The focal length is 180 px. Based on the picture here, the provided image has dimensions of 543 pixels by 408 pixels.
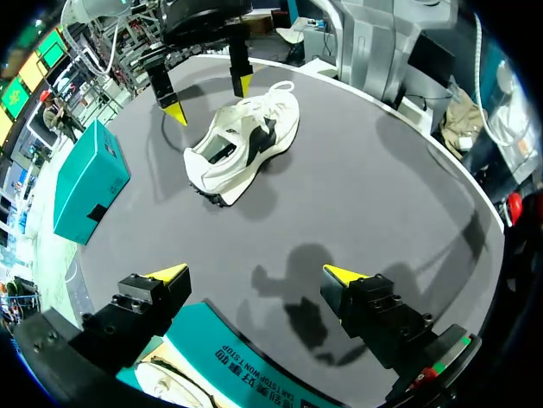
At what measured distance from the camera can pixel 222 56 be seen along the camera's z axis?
64.6 centimetres

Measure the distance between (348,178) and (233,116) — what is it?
24.0 cm

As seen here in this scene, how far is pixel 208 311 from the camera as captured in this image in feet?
0.81

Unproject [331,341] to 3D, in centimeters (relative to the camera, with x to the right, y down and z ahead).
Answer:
(9.9, 21.8, 22.0)

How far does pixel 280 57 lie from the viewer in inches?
71.77

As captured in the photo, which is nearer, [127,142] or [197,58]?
[127,142]

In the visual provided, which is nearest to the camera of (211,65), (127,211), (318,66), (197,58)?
(127,211)

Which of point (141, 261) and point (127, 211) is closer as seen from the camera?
point (141, 261)

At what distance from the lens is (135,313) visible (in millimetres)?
46

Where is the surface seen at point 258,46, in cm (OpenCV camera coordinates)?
(-17.3, -246.5, 206.3)

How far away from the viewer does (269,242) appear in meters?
0.30

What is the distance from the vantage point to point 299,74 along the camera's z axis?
0.48 metres

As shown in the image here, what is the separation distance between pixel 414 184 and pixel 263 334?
40.5 cm

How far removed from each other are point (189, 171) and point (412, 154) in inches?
18.42

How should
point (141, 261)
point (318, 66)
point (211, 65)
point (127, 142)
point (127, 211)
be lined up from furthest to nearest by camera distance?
1. point (318, 66)
2. point (211, 65)
3. point (127, 142)
4. point (127, 211)
5. point (141, 261)

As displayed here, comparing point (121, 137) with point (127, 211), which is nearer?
point (127, 211)

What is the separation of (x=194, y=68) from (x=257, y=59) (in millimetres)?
316

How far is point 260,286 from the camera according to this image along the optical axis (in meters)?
0.27

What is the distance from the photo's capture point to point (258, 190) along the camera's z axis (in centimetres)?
33.5

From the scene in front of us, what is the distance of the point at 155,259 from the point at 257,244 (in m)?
0.22

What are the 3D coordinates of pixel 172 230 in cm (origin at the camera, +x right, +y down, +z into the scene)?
(-19.9, 5.4, 32.7)

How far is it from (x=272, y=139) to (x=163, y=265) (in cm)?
32.3

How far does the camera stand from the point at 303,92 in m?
0.44
